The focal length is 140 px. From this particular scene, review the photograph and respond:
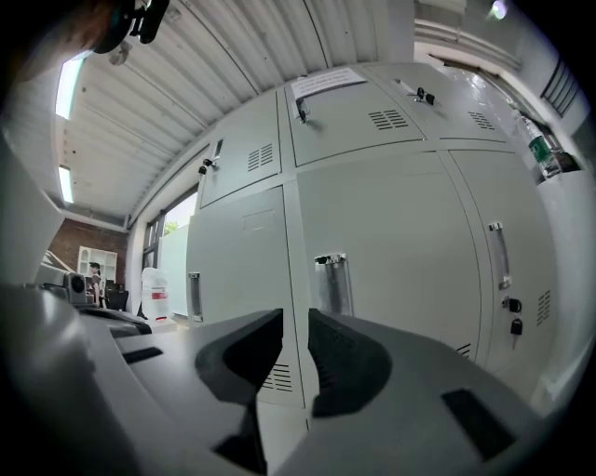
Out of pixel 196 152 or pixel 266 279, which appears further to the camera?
pixel 196 152

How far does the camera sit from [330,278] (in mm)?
189

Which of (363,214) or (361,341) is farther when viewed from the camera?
(363,214)

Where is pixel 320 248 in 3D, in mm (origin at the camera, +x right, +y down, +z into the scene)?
(34, 12, 203)

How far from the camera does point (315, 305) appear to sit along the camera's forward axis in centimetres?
18.8

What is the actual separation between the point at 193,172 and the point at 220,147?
1.673 metres

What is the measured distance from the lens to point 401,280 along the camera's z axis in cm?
15.5

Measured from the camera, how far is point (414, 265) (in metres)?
0.152

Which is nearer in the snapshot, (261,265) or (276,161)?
(261,265)

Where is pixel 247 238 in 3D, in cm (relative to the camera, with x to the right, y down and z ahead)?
(-9.3, -0.4, 25.3)

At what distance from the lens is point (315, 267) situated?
0.200 meters

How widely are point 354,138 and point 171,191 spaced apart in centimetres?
260.8

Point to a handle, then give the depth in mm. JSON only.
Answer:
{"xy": [332, 284], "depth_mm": 186}

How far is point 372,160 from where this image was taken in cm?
20.0

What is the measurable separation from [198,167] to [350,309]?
208.9 cm

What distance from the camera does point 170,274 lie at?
1604mm

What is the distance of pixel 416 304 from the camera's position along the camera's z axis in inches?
5.54

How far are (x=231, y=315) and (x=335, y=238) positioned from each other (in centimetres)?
23.0
